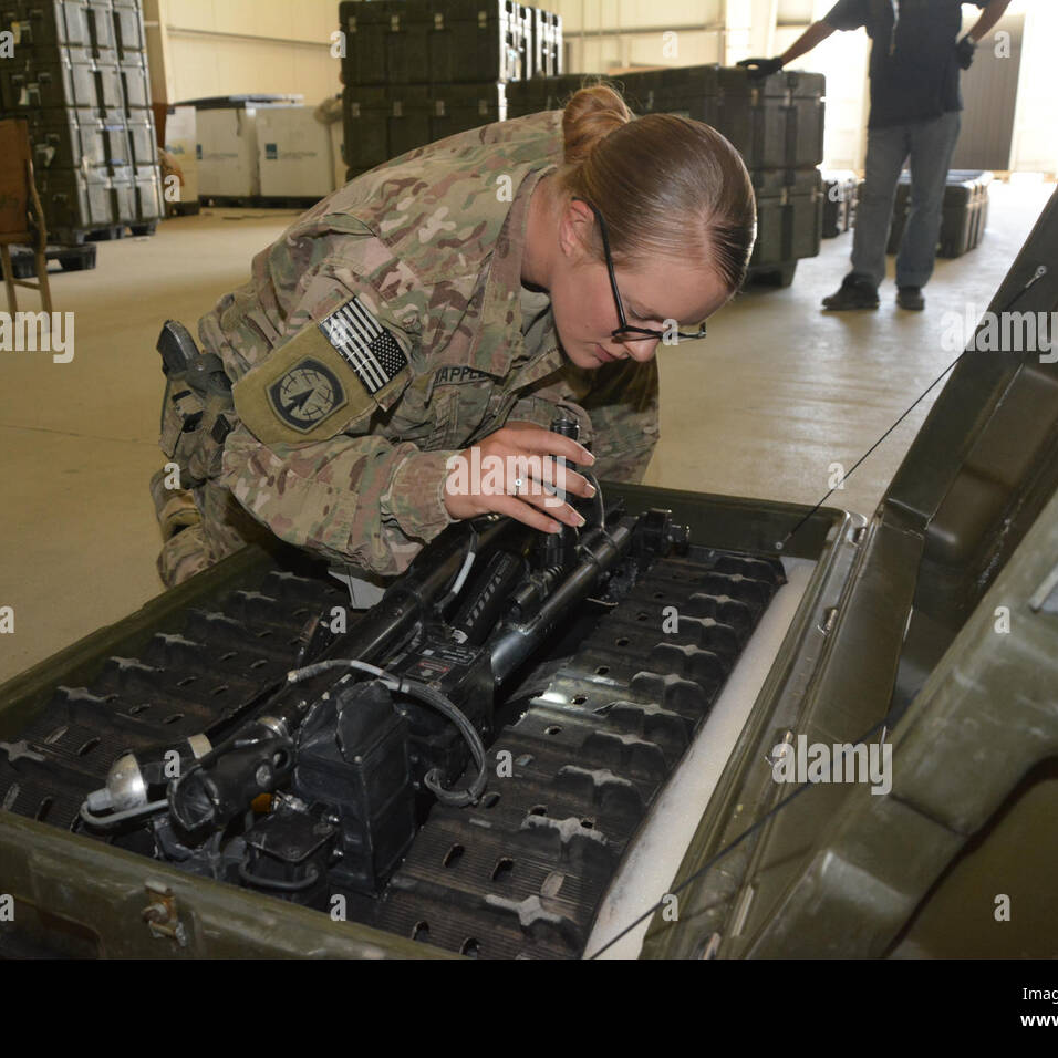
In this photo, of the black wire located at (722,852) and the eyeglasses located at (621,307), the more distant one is the eyeglasses.
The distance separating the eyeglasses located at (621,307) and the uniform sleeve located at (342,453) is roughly 31.5 centimeters.
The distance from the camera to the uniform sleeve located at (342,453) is 142.6 centimeters.
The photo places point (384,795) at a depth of 112.2 centimeters.
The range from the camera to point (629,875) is 115.3 centimeters.
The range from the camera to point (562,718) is 130.4 centimeters.
